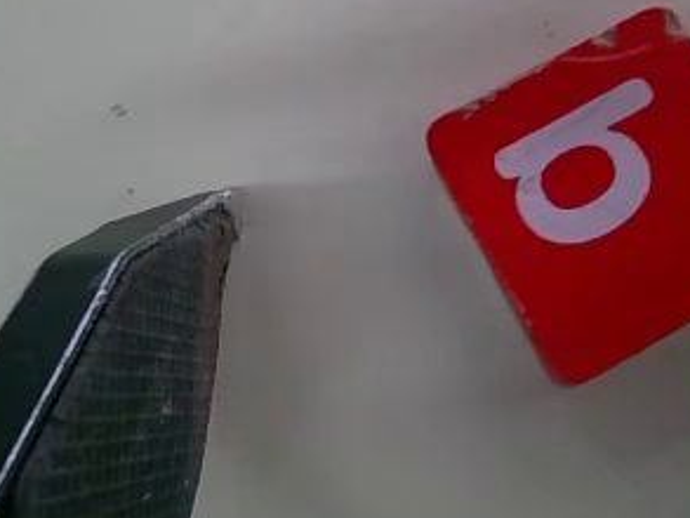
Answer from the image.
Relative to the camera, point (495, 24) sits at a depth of 4.2 in.
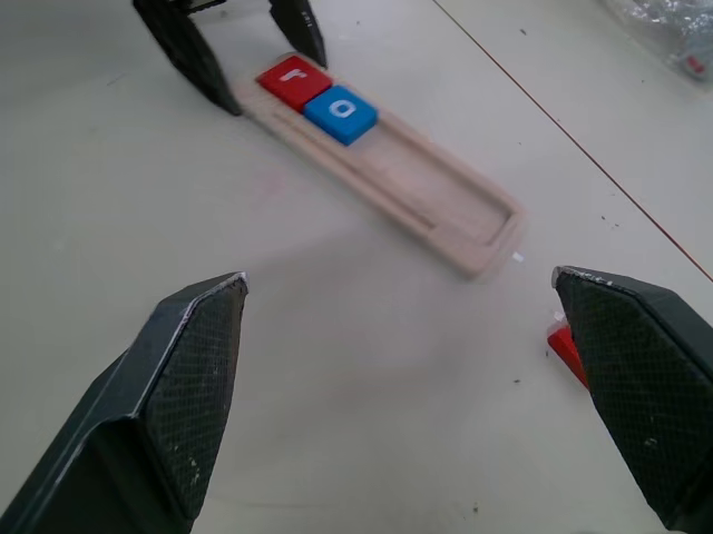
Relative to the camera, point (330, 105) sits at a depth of 9.2 in.
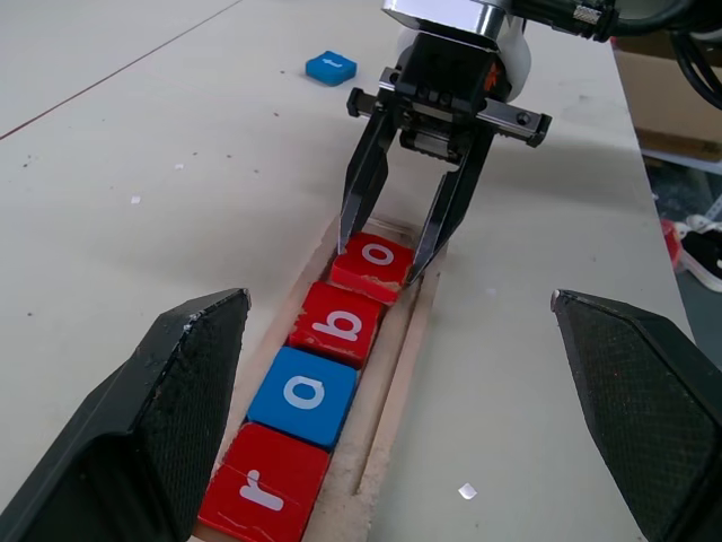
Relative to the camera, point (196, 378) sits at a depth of 2.9 in.
